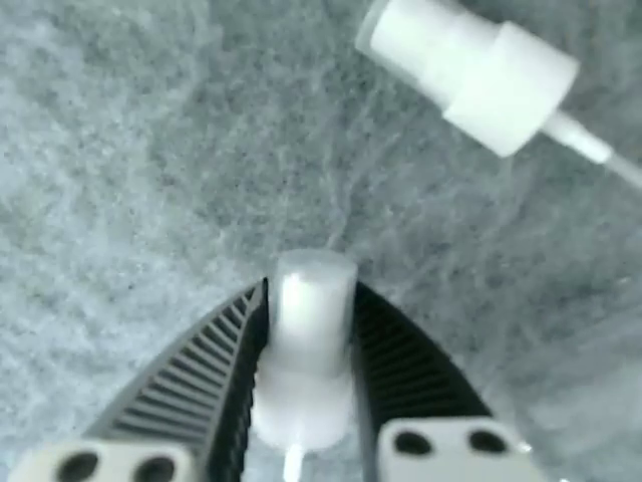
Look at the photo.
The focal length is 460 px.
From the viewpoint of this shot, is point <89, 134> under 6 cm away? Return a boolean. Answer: false
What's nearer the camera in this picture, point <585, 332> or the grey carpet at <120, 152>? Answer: the grey carpet at <120, 152>
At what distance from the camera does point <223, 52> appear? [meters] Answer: about 0.107 m
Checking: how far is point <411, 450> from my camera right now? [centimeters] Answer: about 7.5 cm
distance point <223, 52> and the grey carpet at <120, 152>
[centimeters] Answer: about 3.6 cm
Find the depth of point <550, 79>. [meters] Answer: about 0.091 m
